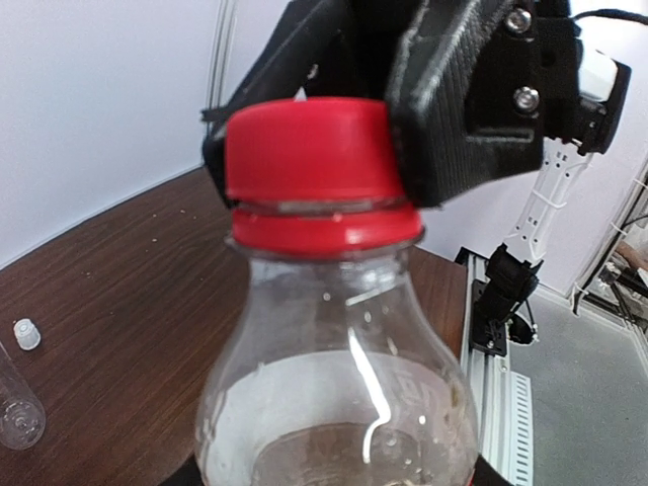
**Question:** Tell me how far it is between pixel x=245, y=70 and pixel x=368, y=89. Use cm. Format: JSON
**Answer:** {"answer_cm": 81.5}

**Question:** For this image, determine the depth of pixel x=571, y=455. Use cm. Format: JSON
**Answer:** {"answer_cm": 34.3}

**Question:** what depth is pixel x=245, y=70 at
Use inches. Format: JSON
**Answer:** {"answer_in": 30.0}

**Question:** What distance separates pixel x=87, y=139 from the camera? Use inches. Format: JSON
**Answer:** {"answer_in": 19.7}

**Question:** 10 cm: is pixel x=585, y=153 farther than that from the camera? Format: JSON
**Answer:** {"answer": true}

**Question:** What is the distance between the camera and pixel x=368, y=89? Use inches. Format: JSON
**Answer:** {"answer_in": 3.8}

